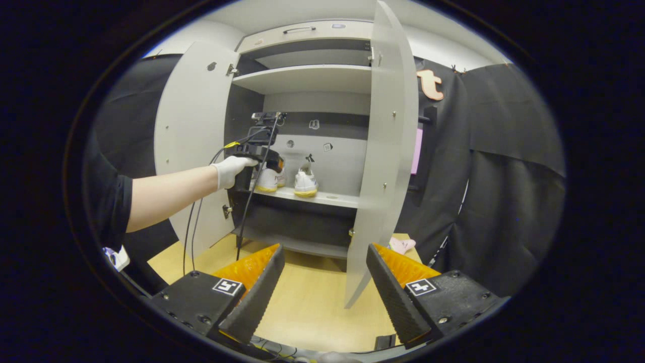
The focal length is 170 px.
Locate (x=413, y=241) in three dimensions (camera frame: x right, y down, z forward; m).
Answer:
(0.474, 0.335, 0.702)

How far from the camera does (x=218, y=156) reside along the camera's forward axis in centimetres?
43.5

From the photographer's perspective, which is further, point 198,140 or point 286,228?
point 286,228

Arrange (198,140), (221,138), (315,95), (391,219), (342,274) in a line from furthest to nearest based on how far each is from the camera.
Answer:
(315,95), (342,274), (221,138), (198,140), (391,219)

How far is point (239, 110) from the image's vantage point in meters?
0.50

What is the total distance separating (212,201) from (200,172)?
28.3cm

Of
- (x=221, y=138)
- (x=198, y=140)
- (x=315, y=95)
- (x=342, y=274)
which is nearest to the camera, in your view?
(x=198, y=140)

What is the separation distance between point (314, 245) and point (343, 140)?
483mm

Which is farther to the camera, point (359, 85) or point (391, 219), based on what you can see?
point (359, 85)

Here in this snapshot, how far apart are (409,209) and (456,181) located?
0.40 metres

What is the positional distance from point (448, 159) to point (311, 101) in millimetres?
872

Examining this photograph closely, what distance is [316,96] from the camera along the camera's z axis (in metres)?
0.60

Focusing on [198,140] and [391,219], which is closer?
[391,219]

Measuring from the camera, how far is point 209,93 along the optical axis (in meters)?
0.31

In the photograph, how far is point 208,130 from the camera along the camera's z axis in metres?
0.37

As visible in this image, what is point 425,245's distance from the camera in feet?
3.24

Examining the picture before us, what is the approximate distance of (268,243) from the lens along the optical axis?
504mm

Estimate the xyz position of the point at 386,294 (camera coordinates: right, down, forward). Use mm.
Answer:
(43, 85, 80)

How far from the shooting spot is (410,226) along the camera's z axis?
968 mm

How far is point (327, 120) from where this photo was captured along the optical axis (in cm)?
63.4

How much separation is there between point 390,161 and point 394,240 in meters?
0.64

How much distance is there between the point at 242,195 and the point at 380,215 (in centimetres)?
58.4

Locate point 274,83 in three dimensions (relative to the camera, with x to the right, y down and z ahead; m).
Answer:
(-0.189, -0.443, 0.476)
